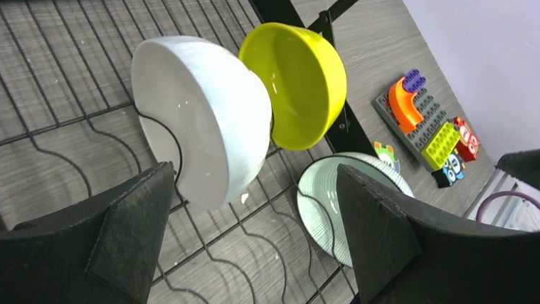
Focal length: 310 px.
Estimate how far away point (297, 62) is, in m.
0.272
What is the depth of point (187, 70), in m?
0.164
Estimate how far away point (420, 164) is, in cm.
45.8
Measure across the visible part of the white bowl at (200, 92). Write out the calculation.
True span ≈ 9.8 cm
Edges: (170, 37), (245, 186)
Span in the image = sqrt((245 - 170)^2 + (186 - 37)^2) = 167 px
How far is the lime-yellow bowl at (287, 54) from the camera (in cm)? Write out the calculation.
True span ≈ 10.1 cm
Edges: (275, 22), (322, 136)
Span in the image = sqrt((322 - 275)^2 + (136 - 22)^2) = 123 px
Distance = focal length * true span / span in the image = 310 * 10.1 / 123 = 25.5 cm
